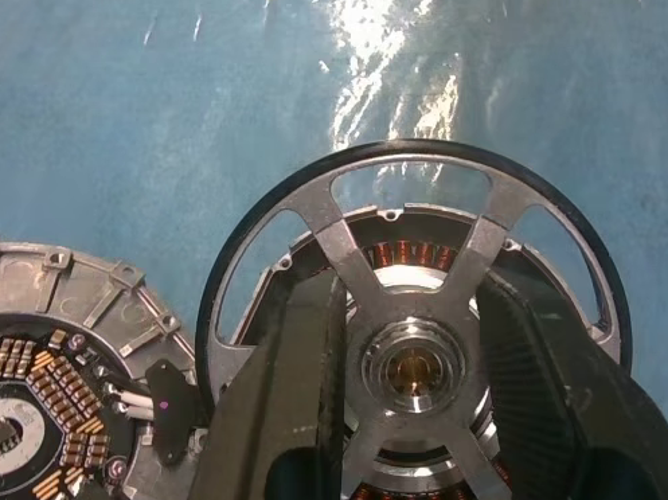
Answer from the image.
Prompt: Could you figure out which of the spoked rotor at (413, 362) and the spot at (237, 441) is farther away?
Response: the spoked rotor at (413, 362)

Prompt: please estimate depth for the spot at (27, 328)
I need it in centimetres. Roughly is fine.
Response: 12 centimetres

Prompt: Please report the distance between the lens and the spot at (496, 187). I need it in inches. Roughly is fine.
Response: 4 inches

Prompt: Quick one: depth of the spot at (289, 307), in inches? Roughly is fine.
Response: 3 inches

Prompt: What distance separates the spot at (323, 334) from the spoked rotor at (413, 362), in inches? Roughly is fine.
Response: 1 inch

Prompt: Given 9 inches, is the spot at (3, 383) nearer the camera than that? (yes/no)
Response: yes

